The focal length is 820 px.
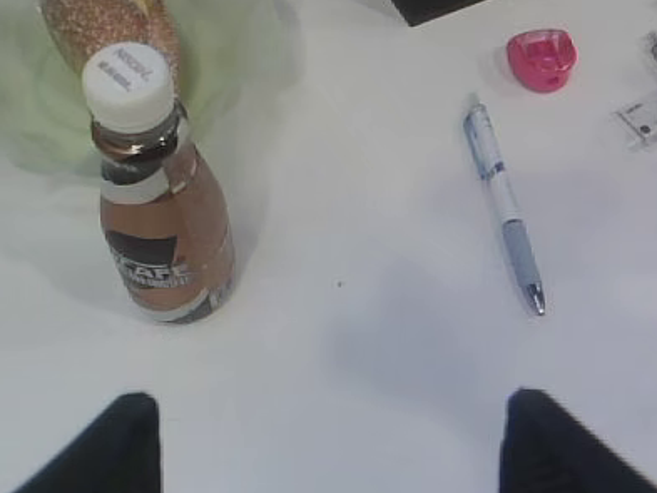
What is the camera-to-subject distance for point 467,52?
1.730 feet

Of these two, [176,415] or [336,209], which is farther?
[336,209]

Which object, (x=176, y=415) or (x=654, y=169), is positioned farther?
(x=654, y=169)

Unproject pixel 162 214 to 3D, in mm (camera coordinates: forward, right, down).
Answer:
(344, -70, -13)

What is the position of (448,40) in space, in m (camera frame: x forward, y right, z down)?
(0.532, 0.078, -0.133)

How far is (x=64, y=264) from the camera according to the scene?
0.44 metres

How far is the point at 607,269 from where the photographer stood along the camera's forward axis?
17.69 inches

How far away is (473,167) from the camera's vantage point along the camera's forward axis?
1.581ft

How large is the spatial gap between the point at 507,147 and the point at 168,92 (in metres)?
0.25

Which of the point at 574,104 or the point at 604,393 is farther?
the point at 574,104

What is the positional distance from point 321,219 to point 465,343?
0.344 ft

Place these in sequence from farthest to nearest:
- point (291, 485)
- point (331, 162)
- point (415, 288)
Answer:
point (331, 162)
point (415, 288)
point (291, 485)

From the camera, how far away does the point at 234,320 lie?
429 millimetres

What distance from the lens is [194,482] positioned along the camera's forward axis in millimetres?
387

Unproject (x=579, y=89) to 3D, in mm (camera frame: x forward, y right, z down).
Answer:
(513, 155, -98)

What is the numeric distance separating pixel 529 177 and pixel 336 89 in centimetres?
12.9

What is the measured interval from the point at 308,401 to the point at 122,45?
0.20 metres

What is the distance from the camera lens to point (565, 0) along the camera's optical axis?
552 millimetres

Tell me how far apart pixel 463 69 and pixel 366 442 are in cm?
24.9

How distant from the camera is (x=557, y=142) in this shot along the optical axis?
492mm

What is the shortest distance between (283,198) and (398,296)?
89 millimetres

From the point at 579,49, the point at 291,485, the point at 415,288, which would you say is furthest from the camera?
the point at 579,49

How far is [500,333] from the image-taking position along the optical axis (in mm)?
429
